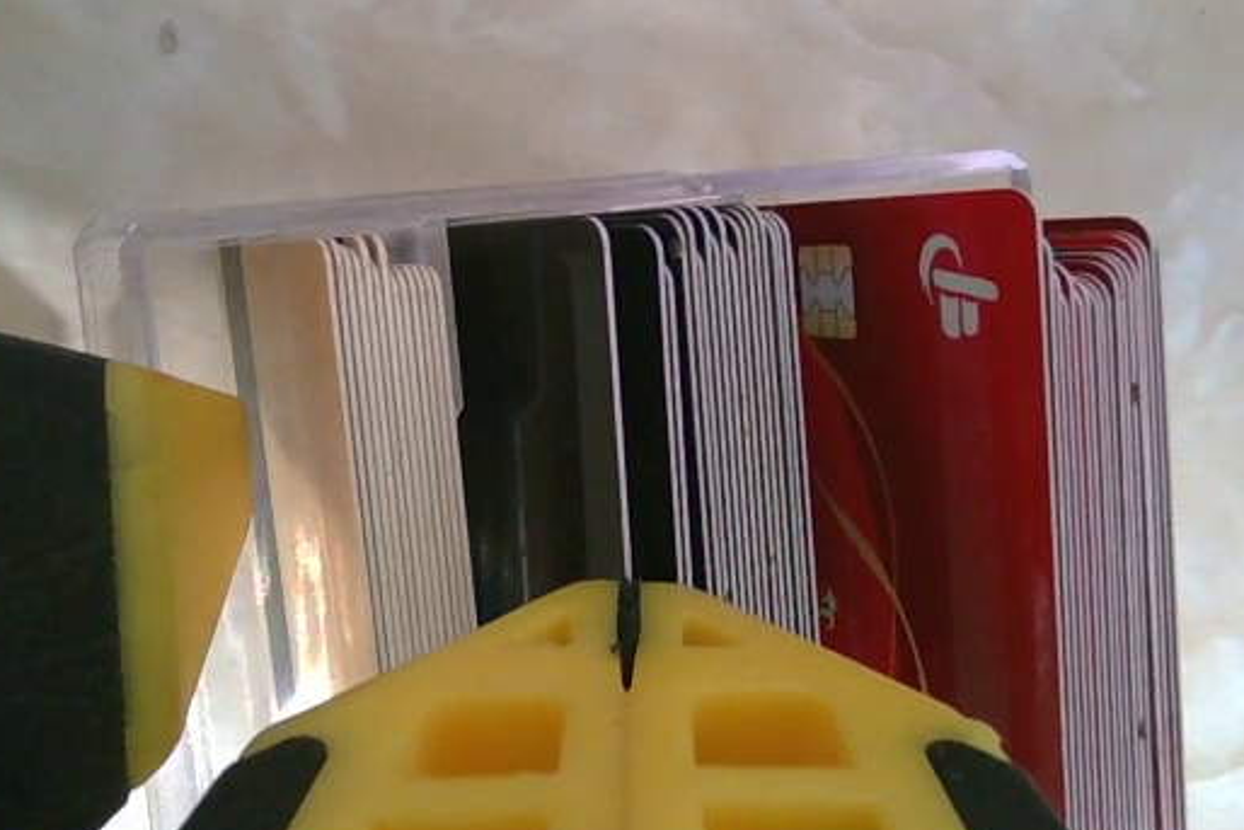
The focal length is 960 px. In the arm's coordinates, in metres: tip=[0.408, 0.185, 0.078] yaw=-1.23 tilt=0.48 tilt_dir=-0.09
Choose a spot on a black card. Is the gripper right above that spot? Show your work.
Black card: at (531, 388)
Spot straight below the gripper: (540, 478)
Offset right in the image ≈ -0.009 m
Offset up in the image ≈ 0.023 m
Image right, in the arm's axes = (cos(yaw), sin(yaw)) = (cos(-1.23), sin(-1.23)) = (0.334, -0.942)
Image up, in the arm's axes = (-sin(yaw), cos(yaw)) = (0.942, 0.334)
Move = offset right × image right + offset up × image up = -0.009 × (0.334, -0.942) + 0.023 × (0.942, 0.334) = (0.019, 0.016) m
New position = tip + move = (0.408, 0.185) + (0.019, 0.016) = (0.427, 0.201) m
Distance to move = √(0.019² + 0.016²) = 0.025 m
Lined up (within 0.02 m)? 0.025 ≥ 0.02, so no
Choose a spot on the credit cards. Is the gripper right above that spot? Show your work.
Credit cards: at (698, 415)
Spot straight below the gripper: (540, 478)
Offset right in the image ≈ 0.007 m
Offset up in the image ≈ 0.022 m
Image right, in the arm's axes = (cos(yaw), sin(yaw)) = (cos(-1.23), sin(-1.23)) = (0.334, -0.942)
Image up, in the arm's axes = (-sin(yaw), cos(yaw)) = (0.942, 0.334)
Move = offset right × image right + offset up × image up = 0.007 × (0.334, -0.942) + 0.022 × (0.942, 0.334) = (0.023, 0.001) m
New position = tip + move = (0.408, 0.185) + (0.023, 0.001) = (0.431, 0.186) m
Distance to move = √(0.023² + 0.001²) = 0.023 m
Lined up (within 0.02 m)? 0.023 ≥ 0.02, so no
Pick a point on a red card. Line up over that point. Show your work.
Red card: at (940, 460)
Spot straight below the gripper: (540, 478)
Offset right in the image ≈ 0.029 m
Offset up in the image ≈ 0.017 m
Image right, in the arm's axes = (cos(yaw), sin(yaw)) = (cos(-1.23), sin(-1.23)) = (0.334, -0.942)
Image up, in the arm's axes = (-sin(yaw), cos(yaw)) = (0.942, 0.334)
Move = offset right × image right + offset up × image up = 0.029 × (0.334, -0.942) + 0.017 × (0.942, 0.334) = (0.026, -0.022) m
New position = tip + move = (0.408, 0.185) + (0.026, -0.022) = (0.434, 0.163) m
Distance to move = √(0.026² + (-0.022)²) = 0.034 m
Lined up to begin with (within 0.02 m)? 0.034 ≥ 0.02, so no
